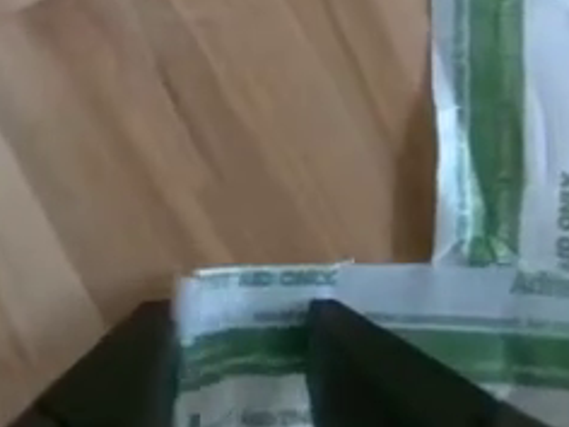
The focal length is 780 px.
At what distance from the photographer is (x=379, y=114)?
10.3cm

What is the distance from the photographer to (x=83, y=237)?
100mm

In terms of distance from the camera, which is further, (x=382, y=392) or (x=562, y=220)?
(x=562, y=220)

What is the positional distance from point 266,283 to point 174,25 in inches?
1.40

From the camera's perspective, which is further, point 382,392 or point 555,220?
point 555,220

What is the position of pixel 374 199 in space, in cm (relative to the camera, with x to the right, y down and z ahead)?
(1.1, -0.2, 10.4)

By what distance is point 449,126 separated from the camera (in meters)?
0.104

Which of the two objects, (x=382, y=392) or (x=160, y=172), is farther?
(x=160, y=172)

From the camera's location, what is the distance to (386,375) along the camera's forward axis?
0.083 metres

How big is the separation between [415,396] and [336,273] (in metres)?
0.029

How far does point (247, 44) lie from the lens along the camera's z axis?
100 mm

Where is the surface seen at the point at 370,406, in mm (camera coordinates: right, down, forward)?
(8, 20, 81)

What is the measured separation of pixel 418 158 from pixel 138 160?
3.6 cm

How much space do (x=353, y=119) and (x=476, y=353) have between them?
35mm

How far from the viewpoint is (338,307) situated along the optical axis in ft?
0.340

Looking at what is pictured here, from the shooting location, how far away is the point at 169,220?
0.332ft

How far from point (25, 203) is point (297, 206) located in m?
0.036

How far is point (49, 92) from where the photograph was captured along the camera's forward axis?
0.318 feet

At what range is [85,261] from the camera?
10.0 centimetres

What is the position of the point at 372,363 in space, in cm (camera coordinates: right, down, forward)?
(0.9, 1.6, 8.6)

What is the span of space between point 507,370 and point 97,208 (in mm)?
59
